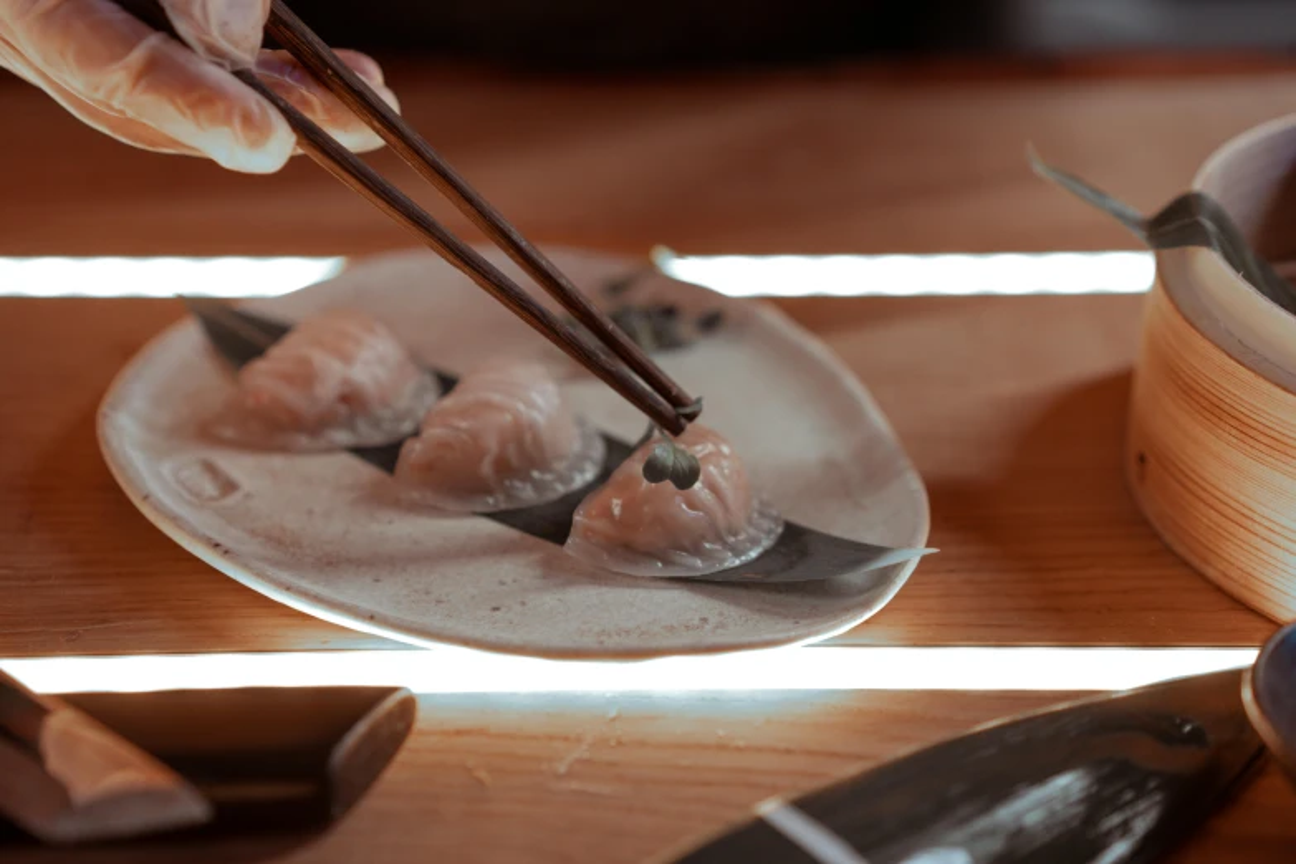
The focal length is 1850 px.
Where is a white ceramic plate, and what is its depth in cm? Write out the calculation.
Pixel: (477, 556)
Edge pixels: (106, 457), (921, 497)
Apparent span = sqrt((921 - 106)**2 + (497 - 457)**2) = 816 px
Real span ~ 23.9 cm
Depth = focal length * real span / apparent span = 1850 * 23.9 / 816 = 54.2 cm
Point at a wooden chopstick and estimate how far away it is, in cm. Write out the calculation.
Pixel: (465, 259)
Edge pixels: (234, 73), (681, 431)
Apparent span = sqrt((681 - 234)**2 + (431 - 73)**2) = 573 px
Real span ~ 15.6 cm
Depth = focal length * real span / apparent span = 1850 * 15.6 / 573 = 50.4 cm
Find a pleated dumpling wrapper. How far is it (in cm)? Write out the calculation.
Pixel: (330, 388)
Edge pixels: (225, 408), (424, 371)
Apparent span = sqrt((424 - 225)**2 + (408 - 371)**2) = 202 px
Real span ~ 6.4 cm
Depth = focal length * real span / apparent span = 1850 * 6.4 / 202 = 58.6 cm
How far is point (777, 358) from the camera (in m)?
0.63
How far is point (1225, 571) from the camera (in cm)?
52.5
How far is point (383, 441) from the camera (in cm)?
58.6
